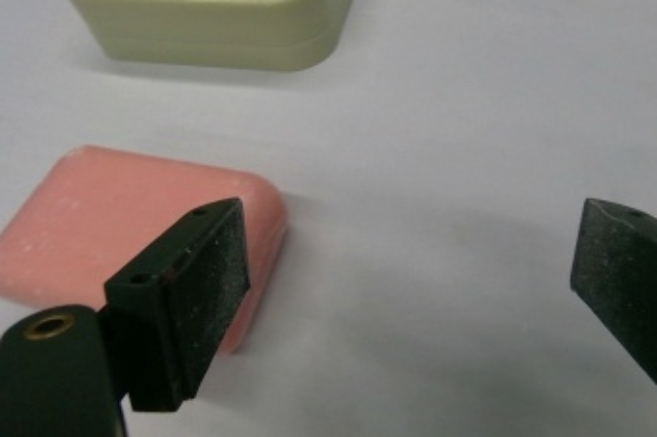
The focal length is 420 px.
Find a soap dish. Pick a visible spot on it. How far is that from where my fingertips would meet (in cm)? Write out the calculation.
Where the fingertips would meet: pixel (408, 230), depth ≈ 11.2 cm
Soap dish: pixel (212, 20), depth ≈ 17.3 cm
Forward = object depth - fingertip depth = 17.3 - 11.2 = 6.1 cm
Right of the fingertips ≈ -7.6 cm
Down from the fingertips ≈ -8.4 cm
Straight-line distance = sqrt(forward^2 + right^2 + down^2) = sqrt(6.1^2 + (-7.6)^2 + (-8.4)^2) = 12.9 cm
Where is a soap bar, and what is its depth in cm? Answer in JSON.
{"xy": [112, 230], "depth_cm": 12.1}
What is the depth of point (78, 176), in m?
0.131
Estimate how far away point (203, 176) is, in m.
0.129
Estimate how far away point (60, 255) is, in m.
0.118
